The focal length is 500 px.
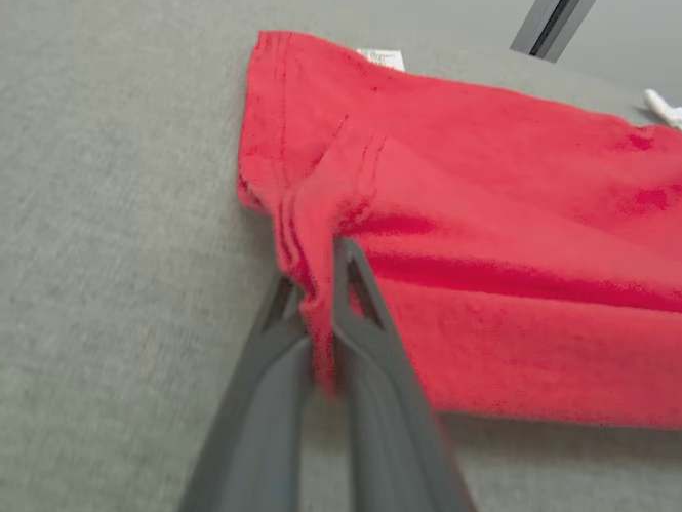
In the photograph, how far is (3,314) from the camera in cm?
13.0

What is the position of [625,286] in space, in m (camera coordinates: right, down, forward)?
(0.087, 0.009, 0.155)

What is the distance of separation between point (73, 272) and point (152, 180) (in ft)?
0.145

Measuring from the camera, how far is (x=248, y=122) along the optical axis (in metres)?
0.200

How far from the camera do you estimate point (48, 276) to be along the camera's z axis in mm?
140

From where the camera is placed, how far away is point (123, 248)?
15.2cm

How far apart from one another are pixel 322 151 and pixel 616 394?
0.411 feet

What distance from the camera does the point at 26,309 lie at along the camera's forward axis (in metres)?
0.133

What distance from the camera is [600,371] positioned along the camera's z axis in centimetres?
14.1

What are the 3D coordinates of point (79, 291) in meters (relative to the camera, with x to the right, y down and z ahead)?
(-0.073, 0.010, 0.140)

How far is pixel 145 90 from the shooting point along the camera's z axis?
20.5 centimetres

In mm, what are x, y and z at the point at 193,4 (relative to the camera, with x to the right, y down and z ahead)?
(-85, -144, 276)

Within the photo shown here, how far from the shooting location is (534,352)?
139mm

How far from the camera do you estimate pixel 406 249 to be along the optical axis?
0.149 m

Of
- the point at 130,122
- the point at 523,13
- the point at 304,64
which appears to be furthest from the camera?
the point at 523,13

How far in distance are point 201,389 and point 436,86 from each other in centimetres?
19.3

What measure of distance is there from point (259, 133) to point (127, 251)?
0.073m

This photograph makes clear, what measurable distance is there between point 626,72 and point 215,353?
0.741 m

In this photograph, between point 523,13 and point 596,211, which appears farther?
point 523,13

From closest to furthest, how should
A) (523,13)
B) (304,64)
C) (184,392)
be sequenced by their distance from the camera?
(184,392), (304,64), (523,13)

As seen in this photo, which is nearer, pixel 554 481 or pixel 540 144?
pixel 554 481

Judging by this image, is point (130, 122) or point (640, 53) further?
point (640, 53)

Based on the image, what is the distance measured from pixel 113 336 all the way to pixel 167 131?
90mm
